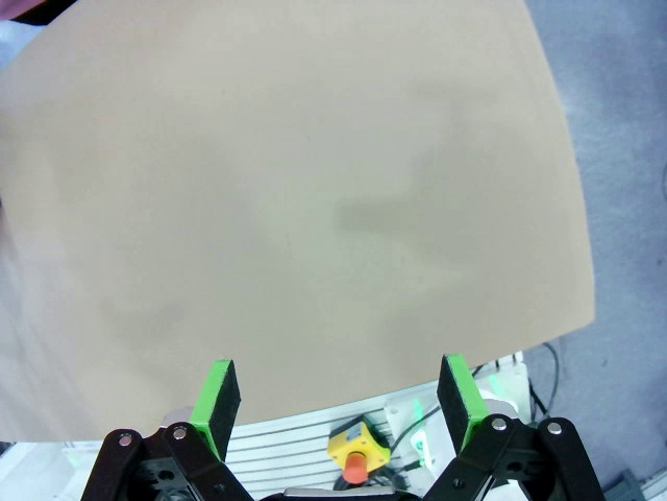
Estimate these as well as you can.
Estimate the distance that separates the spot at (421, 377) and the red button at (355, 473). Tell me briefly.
Roughly 0.220m in a straight line.
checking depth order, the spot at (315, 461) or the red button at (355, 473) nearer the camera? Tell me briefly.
the red button at (355, 473)
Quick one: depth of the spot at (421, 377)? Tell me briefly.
About 0.417m.
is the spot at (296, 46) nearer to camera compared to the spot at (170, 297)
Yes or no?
yes
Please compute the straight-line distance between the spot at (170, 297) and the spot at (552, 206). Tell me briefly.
Around 0.440m.
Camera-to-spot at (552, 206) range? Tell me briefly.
About 0.355m.
